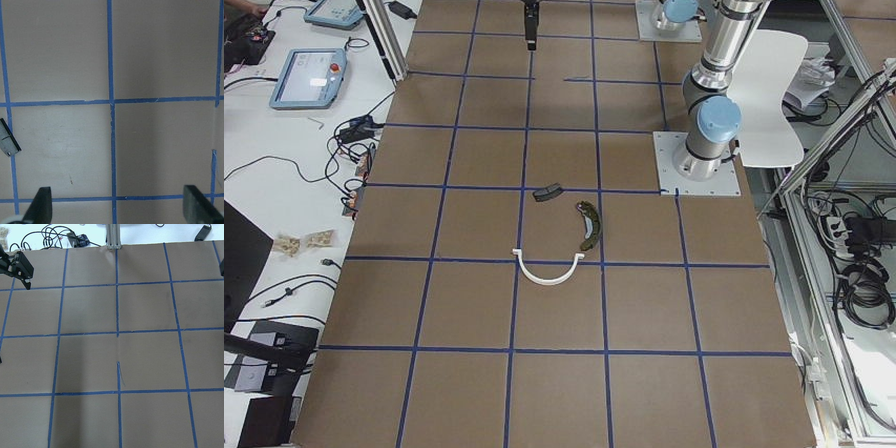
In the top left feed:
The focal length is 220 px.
How far should the hand move laterally to line up with the block seen at (x=5, y=144), in centimeters? Format: JSON Positive means right.

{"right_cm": -23.5}

What's the camera's distance to the block seen at (x=5, y=144), in centimeters? Format: JSON

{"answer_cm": 50.6}

